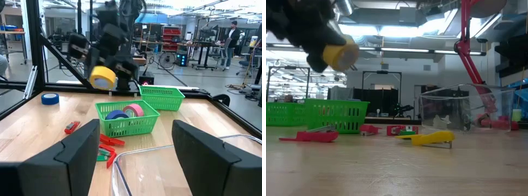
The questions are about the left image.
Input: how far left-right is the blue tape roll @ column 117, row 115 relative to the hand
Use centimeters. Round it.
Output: 2 cm left
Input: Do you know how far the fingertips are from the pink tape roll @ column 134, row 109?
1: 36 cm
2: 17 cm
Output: 1: 36 cm
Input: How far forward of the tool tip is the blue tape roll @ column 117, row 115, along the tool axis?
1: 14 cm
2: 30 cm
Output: 2: 30 cm
